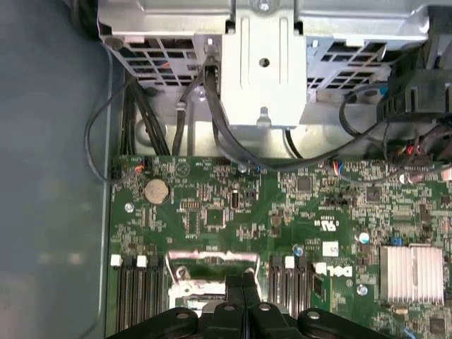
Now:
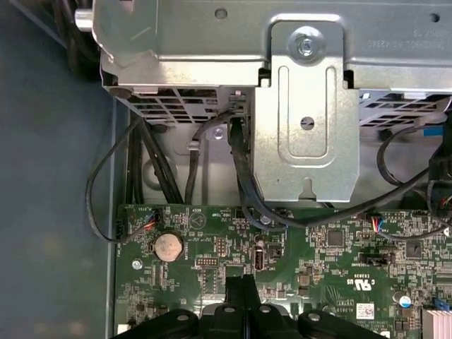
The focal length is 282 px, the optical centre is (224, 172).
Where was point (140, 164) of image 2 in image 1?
[133, 123]
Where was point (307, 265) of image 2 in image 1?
[279, 208]
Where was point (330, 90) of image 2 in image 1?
[283, 37]
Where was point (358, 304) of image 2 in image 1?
[324, 243]
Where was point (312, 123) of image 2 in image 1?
[268, 64]
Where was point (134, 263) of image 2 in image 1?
[126, 206]
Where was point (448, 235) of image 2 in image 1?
[403, 182]
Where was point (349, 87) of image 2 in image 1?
[299, 34]
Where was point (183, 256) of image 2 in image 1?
[170, 200]
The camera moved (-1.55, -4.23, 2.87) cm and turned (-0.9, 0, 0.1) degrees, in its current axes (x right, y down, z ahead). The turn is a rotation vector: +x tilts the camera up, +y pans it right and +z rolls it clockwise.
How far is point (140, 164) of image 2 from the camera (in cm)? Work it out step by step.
Same point in image 1: (133, 123)
Lens distortion: small
With the camera's turn undone = (133, 123) rotated by (0.9, 0, -0.1) degrees = (133, 119)
Parallax in y = 119 − 164 = -45 px
Pixels from centre = 119 − 172 = -53 px
Depth = (focal length × move down − pixels from centre × move ahead) ÷ parallax = (282 × (-4.23) − (-53) × 2.87) ÷ (-45) = (-1192.86 − (-152.11)) ÷ (-45) = -1040.75 ÷ (-45) = 23.1 cm
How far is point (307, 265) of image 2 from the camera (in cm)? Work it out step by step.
Same point in image 1: (279, 208)
Lens distortion: small
With the camera's turn undone = (279, 208) rotated by (0.9, 0, -0.1) degrees = (279, 203)
Parallax in y = 203 − 265 = -62 px
Pixels from centre = 203 − 172 = 31 px
Depth = (focal length × move down − pixels from centre × move ahead) ÷ parallax = (282 × (-4.23) − 31 × 2.87) ÷ (-62) = (-1192.86 − 88.97) ÷ (-62) = -1281.83 ÷ (-62) = 20.7 cm
